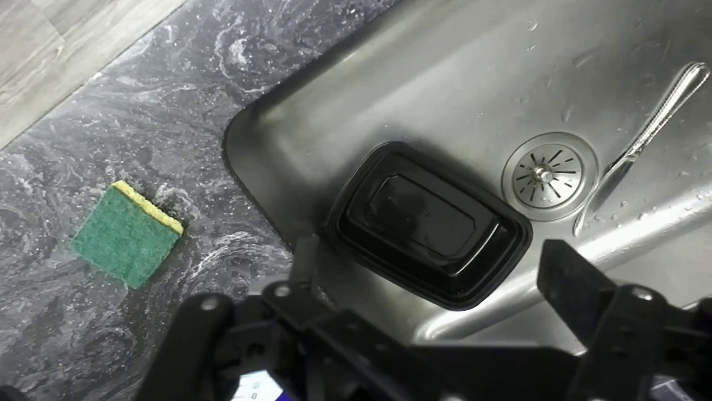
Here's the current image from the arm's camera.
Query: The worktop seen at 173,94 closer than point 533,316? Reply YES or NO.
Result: YES.
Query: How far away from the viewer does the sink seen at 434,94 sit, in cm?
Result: 47.6 centimetres from the camera.
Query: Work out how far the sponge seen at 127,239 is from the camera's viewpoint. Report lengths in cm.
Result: 35.8 centimetres, roughly.
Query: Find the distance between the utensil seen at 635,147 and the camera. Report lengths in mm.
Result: Roughly 485 millimetres from the viewpoint.
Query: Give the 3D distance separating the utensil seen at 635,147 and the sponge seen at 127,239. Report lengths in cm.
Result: Best guess: 55.6 centimetres.
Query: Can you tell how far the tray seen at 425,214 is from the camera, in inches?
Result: Around 20.1 inches.
